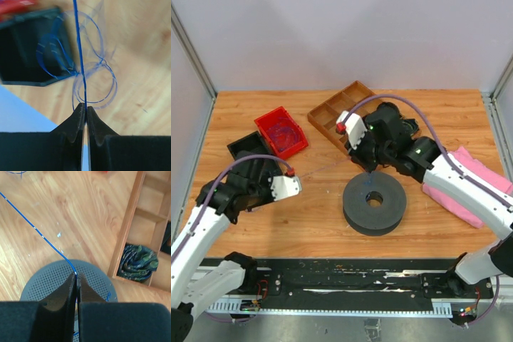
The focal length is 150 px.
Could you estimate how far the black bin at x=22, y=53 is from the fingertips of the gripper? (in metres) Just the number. 0.293
